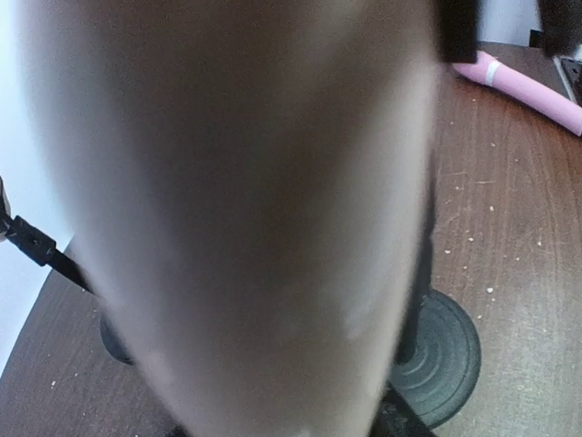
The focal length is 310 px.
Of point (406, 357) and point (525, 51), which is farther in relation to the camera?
point (525, 51)

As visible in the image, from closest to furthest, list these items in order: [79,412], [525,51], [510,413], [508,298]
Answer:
[510,413], [508,298], [79,412], [525,51]

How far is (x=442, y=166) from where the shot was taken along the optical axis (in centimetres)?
28.7

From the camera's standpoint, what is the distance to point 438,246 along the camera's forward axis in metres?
0.239

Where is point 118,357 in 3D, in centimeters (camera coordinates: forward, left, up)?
(25.8, 17.6, -13.8)

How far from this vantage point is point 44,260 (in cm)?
19.2

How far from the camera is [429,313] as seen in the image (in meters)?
0.200

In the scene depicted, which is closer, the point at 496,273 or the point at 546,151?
the point at 496,273

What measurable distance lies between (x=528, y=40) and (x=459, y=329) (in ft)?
1.907

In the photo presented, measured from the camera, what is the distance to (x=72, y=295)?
36.1 centimetres

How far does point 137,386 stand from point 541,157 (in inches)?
18.74

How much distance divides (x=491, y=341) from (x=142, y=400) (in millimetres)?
305

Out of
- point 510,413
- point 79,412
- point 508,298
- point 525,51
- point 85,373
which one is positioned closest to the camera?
point 510,413

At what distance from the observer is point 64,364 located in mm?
292

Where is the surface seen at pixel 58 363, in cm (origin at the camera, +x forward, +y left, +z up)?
(29.6, 30.7, -18.6)

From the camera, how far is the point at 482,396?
0.160m

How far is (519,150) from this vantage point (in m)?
0.265

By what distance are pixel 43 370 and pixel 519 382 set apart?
0.532 meters

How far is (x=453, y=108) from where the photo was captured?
1.089ft

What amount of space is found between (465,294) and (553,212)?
12.6 cm

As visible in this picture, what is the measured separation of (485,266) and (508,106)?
0.234m

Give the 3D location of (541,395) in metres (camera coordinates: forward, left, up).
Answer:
(0.141, -0.174, -0.122)

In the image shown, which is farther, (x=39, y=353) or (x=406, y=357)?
(x=39, y=353)
